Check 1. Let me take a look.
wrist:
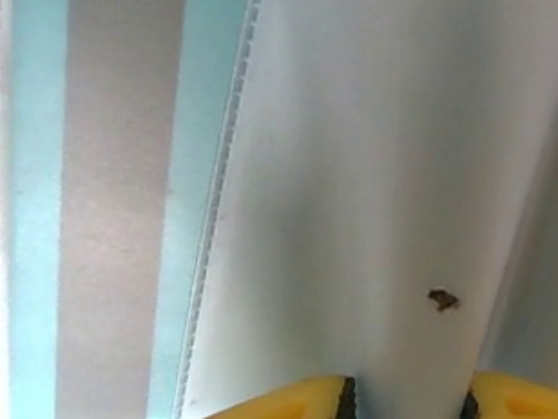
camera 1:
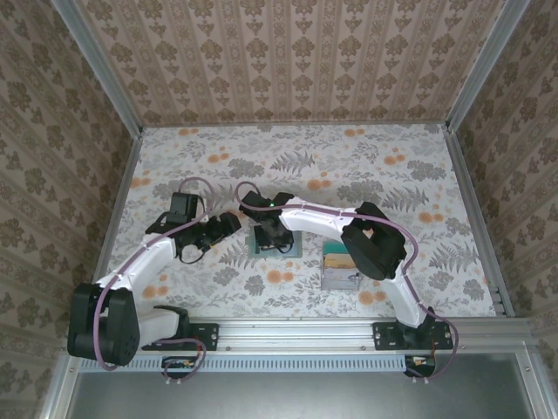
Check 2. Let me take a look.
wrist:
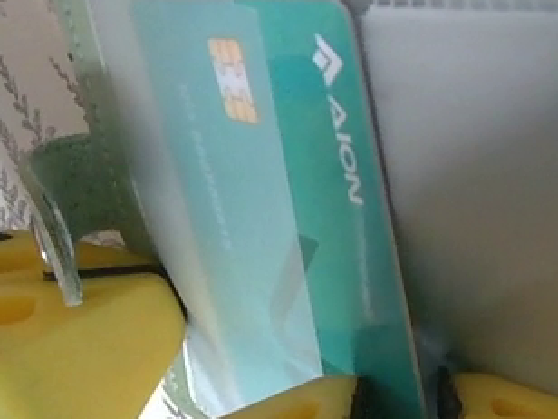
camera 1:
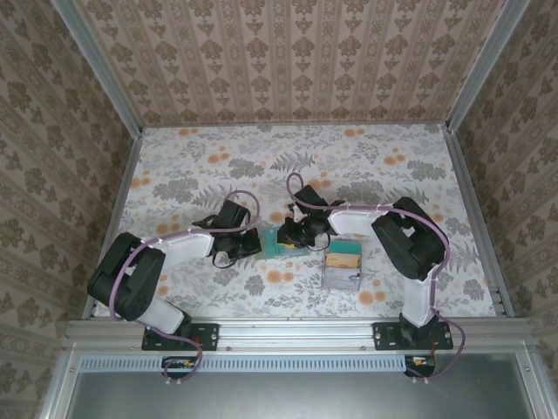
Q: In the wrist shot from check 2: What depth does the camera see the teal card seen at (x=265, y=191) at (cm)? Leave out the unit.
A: 10.4
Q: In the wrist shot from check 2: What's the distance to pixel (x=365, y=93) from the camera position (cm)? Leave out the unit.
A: 8.1
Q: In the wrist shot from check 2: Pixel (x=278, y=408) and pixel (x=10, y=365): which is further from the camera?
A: pixel (x=10, y=365)
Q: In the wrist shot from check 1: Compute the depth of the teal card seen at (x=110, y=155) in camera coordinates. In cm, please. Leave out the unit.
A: 9.2
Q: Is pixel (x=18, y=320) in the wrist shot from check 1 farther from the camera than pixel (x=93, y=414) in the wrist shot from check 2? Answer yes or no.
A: no
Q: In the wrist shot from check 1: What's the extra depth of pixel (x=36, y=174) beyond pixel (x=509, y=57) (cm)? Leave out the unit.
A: 2.6
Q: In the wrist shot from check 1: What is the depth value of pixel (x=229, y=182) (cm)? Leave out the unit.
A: 9.1
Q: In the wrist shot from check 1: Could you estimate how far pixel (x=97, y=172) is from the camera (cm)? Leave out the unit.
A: 9.4
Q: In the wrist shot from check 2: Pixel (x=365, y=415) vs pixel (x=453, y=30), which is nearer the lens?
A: pixel (x=453, y=30)
